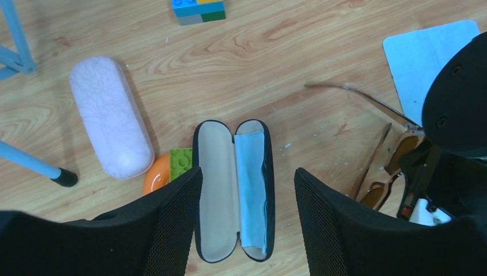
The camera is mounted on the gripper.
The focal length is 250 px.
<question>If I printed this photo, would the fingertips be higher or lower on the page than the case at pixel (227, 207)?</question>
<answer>higher</answer>
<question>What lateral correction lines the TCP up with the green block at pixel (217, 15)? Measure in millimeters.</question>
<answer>left: 46 millimeters</answer>
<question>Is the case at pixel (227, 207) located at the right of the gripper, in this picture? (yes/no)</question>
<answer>no</answer>
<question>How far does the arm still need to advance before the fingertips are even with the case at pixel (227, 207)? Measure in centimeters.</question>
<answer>5.3 centimeters</answer>
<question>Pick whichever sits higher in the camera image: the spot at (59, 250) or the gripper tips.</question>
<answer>the gripper tips</answer>
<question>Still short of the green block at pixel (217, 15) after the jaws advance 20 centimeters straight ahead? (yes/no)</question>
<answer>yes</answer>
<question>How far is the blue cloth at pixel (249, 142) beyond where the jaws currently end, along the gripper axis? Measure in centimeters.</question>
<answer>10.9 centimeters</answer>
